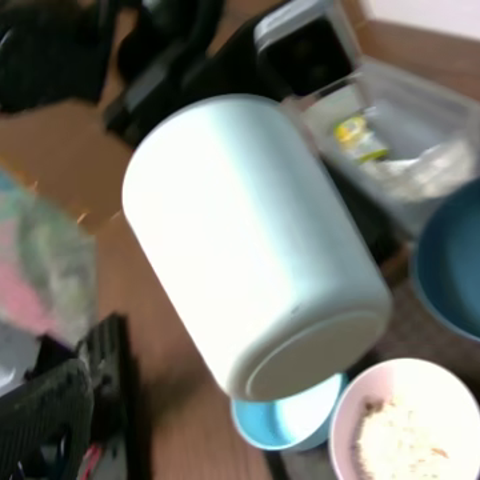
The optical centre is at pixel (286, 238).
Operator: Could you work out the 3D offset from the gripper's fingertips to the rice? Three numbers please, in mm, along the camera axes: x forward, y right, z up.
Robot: (255, 92, -141)
